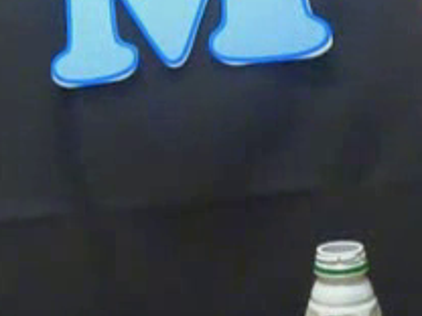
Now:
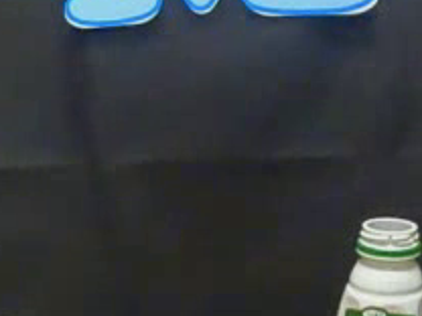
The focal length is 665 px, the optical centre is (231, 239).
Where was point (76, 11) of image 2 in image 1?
[61, 71]
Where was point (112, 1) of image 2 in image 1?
[94, 60]
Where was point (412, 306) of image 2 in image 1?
[365, 314]
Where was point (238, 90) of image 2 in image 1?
[213, 134]
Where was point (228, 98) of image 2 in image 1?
[204, 141]
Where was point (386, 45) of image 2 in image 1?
[345, 81]
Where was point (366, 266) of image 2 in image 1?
[322, 283]
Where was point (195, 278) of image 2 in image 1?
[190, 305]
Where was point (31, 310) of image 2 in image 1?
out of view
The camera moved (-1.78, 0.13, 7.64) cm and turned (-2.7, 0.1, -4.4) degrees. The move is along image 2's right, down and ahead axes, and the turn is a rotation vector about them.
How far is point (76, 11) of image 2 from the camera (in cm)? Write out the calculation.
Same point in image 1: (61, 71)
Lens distortion: too large to triangulate
Estimated depth ≈ 68.8 cm
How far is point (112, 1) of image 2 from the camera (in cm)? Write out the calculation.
Same point in image 1: (94, 60)
Lens distortion: too large to triangulate
Estimated depth ≈ 68.1 cm
